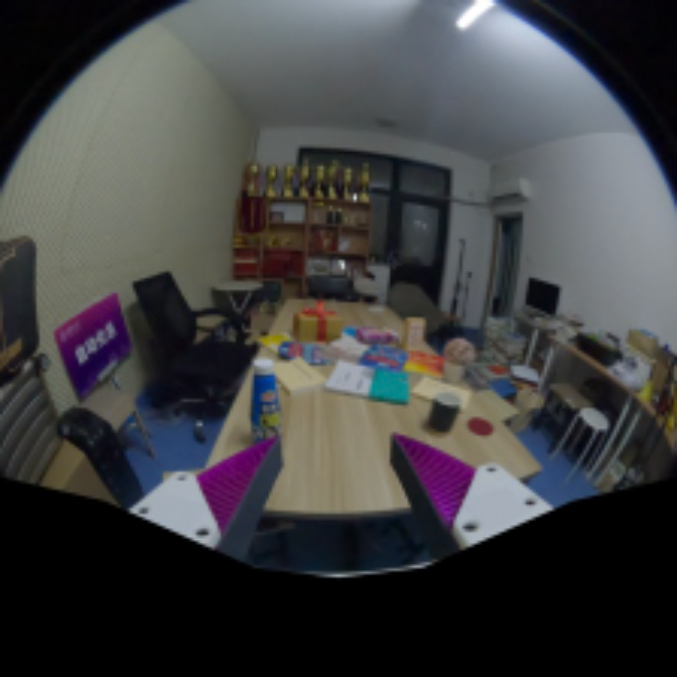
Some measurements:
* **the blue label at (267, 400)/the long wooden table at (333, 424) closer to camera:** the blue label
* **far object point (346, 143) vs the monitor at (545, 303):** point (346, 143)
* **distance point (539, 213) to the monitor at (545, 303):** 1.16 m
